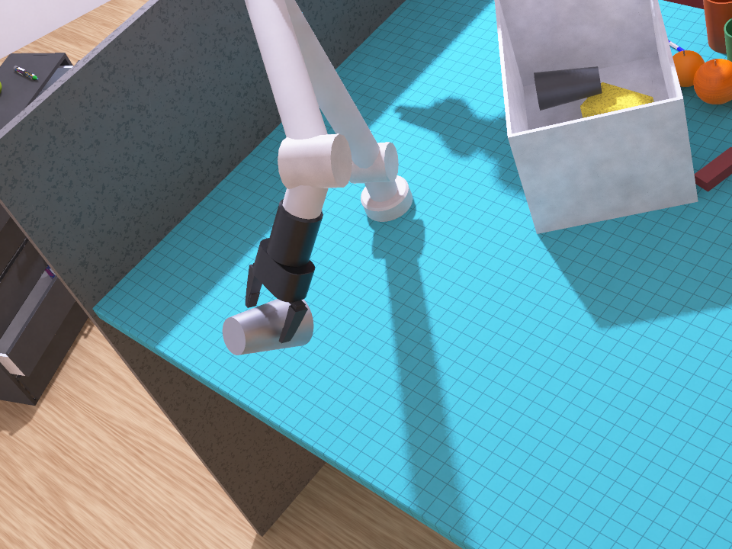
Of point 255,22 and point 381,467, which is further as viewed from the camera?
point 381,467

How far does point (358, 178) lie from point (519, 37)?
15.67 inches

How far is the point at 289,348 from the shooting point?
1.893 meters

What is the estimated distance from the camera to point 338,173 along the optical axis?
143.6 centimetres

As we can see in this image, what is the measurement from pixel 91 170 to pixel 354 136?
18.94 inches

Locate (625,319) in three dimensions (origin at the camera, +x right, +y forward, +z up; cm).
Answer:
(38.9, 172.1, -6.8)

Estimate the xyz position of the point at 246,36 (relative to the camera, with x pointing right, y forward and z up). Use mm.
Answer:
(-224, 2151, 447)

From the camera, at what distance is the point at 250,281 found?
5.239 feet

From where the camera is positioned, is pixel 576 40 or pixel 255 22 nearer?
pixel 255 22

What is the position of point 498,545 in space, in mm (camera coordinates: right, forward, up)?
(178, 1544, -365)

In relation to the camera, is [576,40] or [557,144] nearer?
[557,144]

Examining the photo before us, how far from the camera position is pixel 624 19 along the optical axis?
2017 millimetres

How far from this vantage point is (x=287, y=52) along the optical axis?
149.5cm

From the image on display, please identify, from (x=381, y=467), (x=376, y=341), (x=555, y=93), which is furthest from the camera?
(x=555, y=93)

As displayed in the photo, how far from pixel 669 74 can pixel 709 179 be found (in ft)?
0.586

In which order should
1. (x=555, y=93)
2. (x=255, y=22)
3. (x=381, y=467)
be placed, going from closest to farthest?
(x=255, y=22) → (x=381, y=467) → (x=555, y=93)

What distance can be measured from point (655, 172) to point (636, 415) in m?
0.402

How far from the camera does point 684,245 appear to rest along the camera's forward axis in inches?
69.96

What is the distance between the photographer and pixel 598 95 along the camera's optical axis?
6.558 feet

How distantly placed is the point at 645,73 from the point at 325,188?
846 mm

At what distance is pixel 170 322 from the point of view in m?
2.020

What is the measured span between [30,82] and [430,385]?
1.902 metres

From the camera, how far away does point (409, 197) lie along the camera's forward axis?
6.590ft
